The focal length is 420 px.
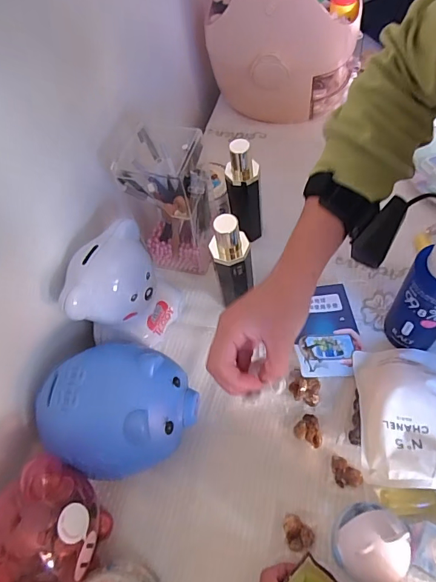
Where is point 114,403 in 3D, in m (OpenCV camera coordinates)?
(-0.103, 0.110, 0.445)

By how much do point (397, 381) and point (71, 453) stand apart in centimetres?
36.5

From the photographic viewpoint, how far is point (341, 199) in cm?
37.7

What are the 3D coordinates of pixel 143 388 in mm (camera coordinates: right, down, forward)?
(-75, 97, 452)

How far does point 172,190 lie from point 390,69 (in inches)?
12.32

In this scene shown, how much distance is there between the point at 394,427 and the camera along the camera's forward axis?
0.471 metres

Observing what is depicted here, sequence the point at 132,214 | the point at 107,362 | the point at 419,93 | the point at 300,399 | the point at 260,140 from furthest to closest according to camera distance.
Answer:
the point at 260,140
the point at 132,214
the point at 300,399
the point at 107,362
the point at 419,93

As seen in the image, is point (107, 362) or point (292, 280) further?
point (107, 362)

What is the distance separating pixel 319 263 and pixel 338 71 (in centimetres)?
48.9

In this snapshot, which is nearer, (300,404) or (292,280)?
(292,280)

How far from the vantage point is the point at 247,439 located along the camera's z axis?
529 millimetres

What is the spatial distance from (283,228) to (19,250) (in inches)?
18.01

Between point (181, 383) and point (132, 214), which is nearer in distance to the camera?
point (181, 383)

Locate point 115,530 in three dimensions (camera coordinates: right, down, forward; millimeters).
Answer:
(-109, 256, 496)

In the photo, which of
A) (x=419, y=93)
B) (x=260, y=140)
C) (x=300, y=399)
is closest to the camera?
(x=419, y=93)

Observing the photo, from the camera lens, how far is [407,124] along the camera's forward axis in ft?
1.160

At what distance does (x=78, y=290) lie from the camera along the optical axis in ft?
1.559

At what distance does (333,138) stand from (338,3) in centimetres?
50.3

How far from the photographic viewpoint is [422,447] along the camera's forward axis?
0.455 metres

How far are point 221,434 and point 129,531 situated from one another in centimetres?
13.6

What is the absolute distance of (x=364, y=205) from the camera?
1.243 ft

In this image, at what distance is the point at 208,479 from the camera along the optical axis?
0.506 m

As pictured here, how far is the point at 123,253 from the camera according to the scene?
19.93 inches
